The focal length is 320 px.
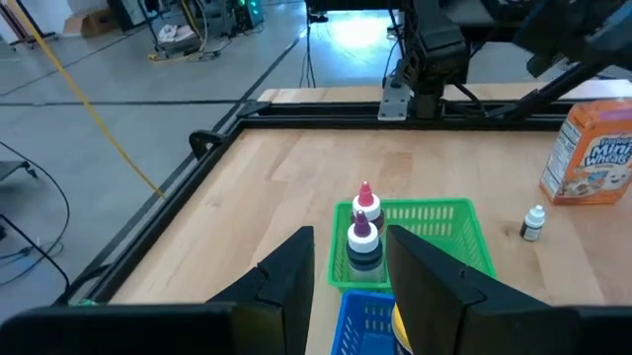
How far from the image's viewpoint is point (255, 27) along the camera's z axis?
447.4cm

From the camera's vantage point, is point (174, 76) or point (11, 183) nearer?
point (11, 183)

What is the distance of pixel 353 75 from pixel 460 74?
2.38 m

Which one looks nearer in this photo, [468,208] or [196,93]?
[468,208]

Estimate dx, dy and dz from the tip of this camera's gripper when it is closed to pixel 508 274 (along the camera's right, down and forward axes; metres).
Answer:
(0.191, 0.081, 0.227)

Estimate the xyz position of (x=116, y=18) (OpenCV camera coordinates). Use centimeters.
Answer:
(-329.2, -264.4, 514.0)

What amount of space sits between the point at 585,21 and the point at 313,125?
41.5 cm

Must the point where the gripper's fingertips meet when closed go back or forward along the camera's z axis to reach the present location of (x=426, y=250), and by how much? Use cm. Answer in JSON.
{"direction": "back", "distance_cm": 2.6}

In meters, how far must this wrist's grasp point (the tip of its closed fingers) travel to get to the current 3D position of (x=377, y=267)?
0.20

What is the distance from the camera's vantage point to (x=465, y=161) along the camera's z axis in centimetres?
48.2

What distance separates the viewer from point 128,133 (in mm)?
2605

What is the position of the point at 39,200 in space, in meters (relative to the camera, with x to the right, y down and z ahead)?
(-1.826, 0.130, 2.066)

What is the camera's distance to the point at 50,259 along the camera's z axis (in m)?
1.60

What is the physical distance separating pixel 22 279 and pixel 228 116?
1584 millimetres

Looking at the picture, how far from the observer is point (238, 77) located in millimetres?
3171

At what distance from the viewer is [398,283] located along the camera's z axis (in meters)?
0.09

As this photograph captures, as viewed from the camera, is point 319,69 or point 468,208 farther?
point 319,69

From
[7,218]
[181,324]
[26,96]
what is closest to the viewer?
[181,324]

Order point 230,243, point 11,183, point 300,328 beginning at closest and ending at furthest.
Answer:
point 300,328, point 230,243, point 11,183

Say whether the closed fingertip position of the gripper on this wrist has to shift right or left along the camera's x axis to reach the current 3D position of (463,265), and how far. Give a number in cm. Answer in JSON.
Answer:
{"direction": "right", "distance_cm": 2.4}

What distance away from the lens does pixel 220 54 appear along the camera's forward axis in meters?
3.79

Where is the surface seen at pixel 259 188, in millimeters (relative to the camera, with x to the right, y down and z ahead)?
(-94, 13, 506)

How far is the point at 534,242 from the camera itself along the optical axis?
0.36 m

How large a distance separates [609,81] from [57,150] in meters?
3.31

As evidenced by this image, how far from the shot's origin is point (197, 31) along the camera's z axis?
4173 mm

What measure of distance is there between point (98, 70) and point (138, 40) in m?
1.11

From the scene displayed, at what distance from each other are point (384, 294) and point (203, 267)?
240mm
